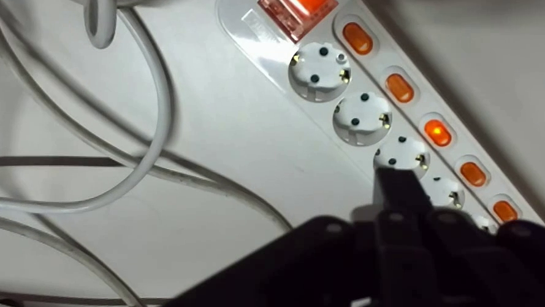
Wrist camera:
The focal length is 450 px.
The range offset of the surface at (252, 48) beyond the surface at (396, 222) is 0.152 m.
The power strip located at (381, 88) and the surface at (288, 243) sit about 0.192 m from each other.
Seen from the camera, the power strip located at (381, 88) lies at a depth of 0.283 m.
The surface at (175, 216) sits 0.387 m from the camera.
The photo places the surface at (288, 243) at a depth of 0.114 m.
